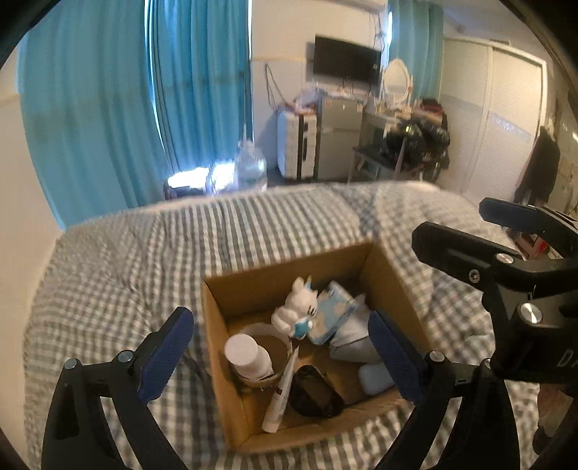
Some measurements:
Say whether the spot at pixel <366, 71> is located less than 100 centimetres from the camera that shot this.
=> No.
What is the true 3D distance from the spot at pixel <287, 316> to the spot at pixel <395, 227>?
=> ~27.8 centimetres
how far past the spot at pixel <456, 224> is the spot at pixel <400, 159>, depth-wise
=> Something like 91.9 centimetres.
